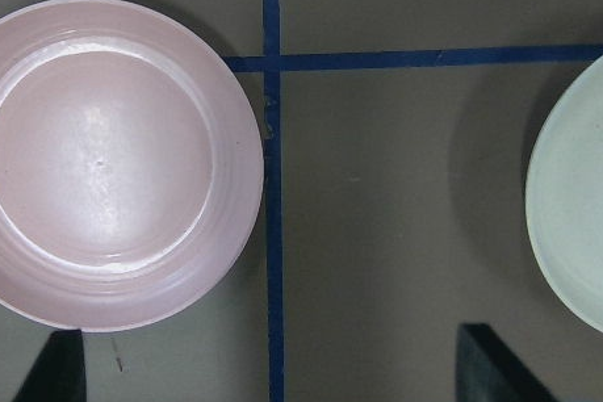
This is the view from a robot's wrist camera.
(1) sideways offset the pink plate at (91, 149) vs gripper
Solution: left by 9.4 centimetres
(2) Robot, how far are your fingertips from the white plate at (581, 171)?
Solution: roughly 30.0 centimetres
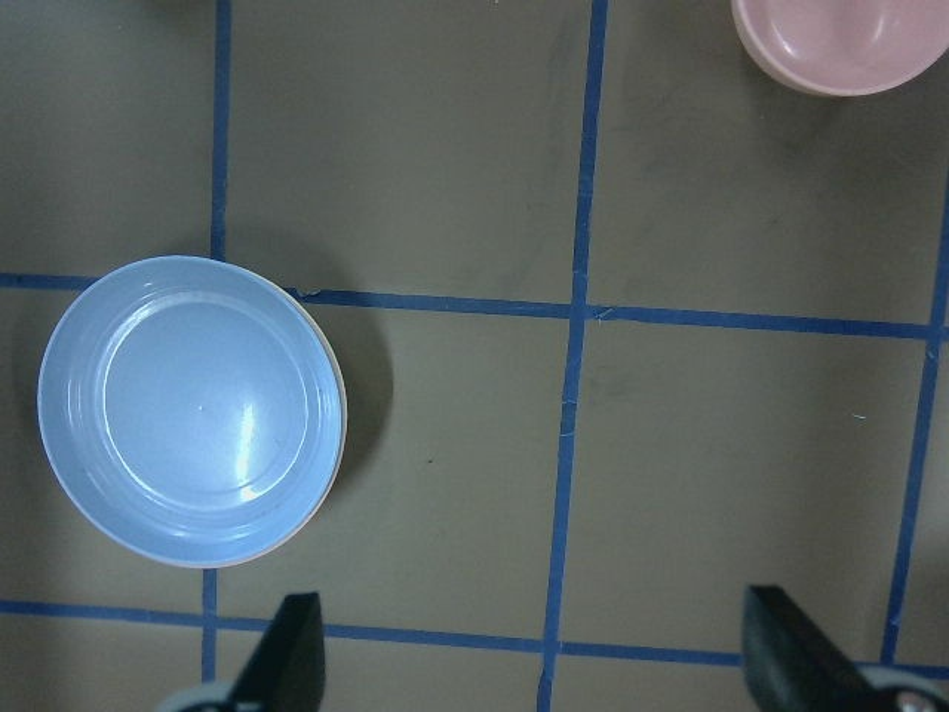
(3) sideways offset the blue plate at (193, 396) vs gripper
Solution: left by 20.9 centimetres
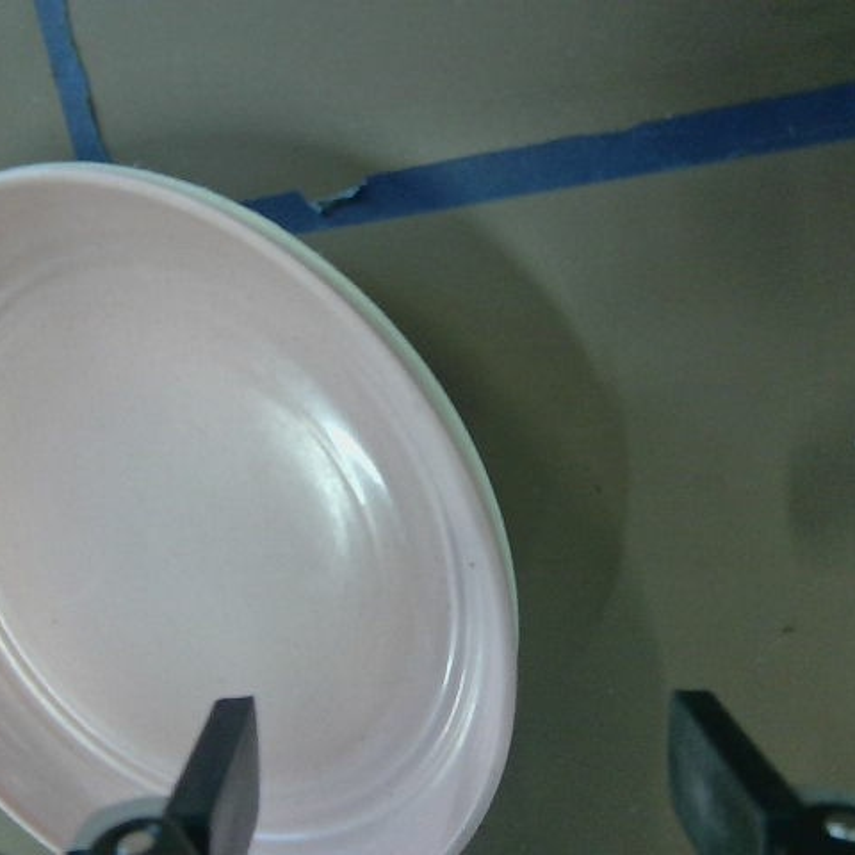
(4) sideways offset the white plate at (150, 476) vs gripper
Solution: left by 8.0 centimetres
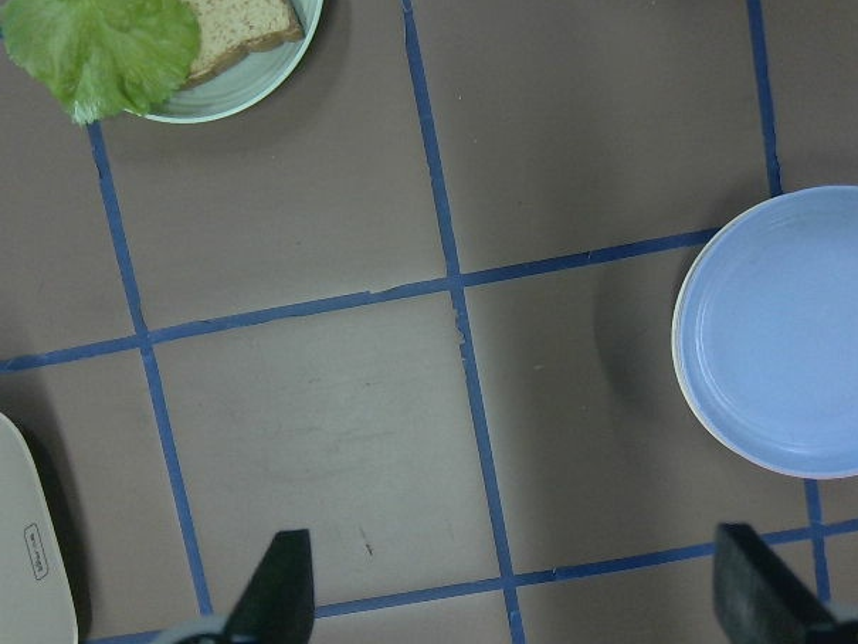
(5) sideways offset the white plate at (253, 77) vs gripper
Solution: left by 16.2 centimetres
